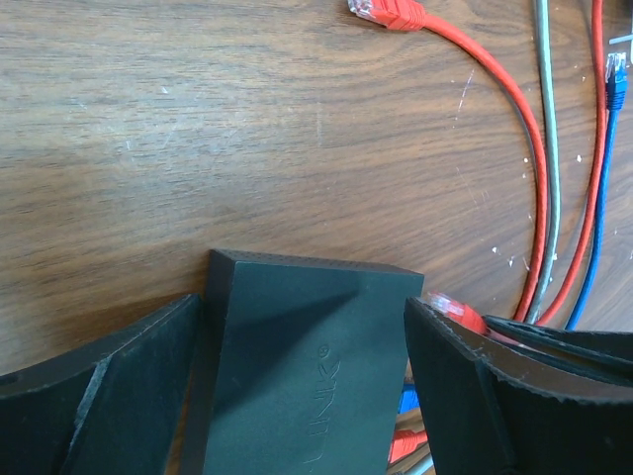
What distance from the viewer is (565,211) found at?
1.033 ft

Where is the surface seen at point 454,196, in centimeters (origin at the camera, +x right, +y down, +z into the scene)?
(7.9, -2.7, 23.2)

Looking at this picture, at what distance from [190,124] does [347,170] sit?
7.5 cm

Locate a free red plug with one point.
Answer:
(388, 13)

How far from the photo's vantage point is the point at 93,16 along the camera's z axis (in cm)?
11.9

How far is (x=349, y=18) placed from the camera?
17.1cm

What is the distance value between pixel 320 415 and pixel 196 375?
0.055 metres

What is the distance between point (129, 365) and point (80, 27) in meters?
0.103

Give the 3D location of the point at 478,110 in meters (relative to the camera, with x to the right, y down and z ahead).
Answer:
(0.094, -0.079, 0.232)

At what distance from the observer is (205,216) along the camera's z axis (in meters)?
0.149

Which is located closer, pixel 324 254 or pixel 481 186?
pixel 324 254

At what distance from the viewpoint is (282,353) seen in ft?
0.482

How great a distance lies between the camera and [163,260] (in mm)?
143

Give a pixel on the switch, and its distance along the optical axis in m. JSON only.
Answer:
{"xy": [307, 377], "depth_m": 0.156}

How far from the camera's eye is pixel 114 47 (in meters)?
0.123

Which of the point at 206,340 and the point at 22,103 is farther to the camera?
the point at 206,340

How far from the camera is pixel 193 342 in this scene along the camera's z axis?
0.138 meters

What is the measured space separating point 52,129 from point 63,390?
0.087 metres

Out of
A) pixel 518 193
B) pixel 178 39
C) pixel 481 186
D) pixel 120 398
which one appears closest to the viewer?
pixel 120 398
